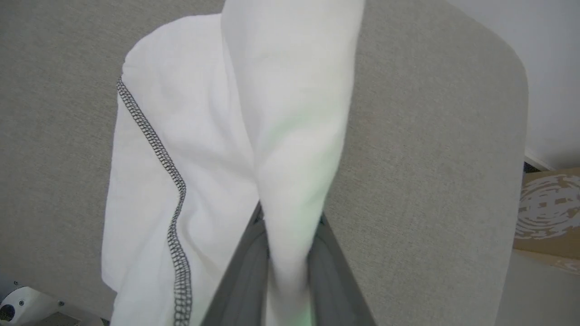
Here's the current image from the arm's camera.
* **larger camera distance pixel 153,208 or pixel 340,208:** Pixel 340,208
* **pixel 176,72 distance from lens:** 152 millimeters
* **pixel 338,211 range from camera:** 206 millimeters
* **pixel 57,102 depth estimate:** 175 millimeters
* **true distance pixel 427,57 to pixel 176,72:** 279 millimeters
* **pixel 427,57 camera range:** 266 millimeters
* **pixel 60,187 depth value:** 169 millimeters
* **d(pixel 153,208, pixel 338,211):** 150 millimeters
